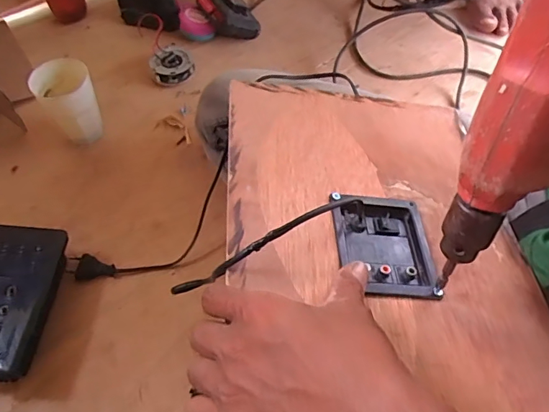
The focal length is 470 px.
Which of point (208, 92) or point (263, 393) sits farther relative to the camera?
point (208, 92)

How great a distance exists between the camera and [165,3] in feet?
2.556

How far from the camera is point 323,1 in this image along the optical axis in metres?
0.858

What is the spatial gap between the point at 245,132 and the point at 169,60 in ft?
1.245

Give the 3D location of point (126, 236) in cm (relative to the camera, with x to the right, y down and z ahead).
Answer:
(-19.1, 4.0, 60.3)

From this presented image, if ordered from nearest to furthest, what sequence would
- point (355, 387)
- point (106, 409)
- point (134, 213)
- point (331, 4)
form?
point (355, 387), point (106, 409), point (134, 213), point (331, 4)

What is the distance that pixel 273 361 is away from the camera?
239mm

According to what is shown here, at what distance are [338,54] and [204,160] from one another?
0.934ft

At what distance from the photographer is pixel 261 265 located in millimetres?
337

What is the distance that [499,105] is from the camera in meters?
0.249

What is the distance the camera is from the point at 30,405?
493mm

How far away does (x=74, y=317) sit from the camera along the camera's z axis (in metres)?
0.539

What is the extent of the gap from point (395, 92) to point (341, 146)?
0.346 metres

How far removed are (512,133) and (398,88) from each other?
1.702 ft

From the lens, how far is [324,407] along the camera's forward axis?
21.7cm

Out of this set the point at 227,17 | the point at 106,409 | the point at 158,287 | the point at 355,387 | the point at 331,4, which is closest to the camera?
the point at 355,387

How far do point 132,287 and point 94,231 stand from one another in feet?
0.323

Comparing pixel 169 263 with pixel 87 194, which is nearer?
pixel 169 263

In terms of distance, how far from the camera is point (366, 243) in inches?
14.92

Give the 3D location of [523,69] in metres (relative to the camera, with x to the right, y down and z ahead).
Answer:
(0.126, -0.069, 0.235)

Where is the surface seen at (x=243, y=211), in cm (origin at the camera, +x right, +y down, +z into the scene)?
(-2.4, 0.5, 36.4)

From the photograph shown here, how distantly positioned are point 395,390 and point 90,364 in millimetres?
398

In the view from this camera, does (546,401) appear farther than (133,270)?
No
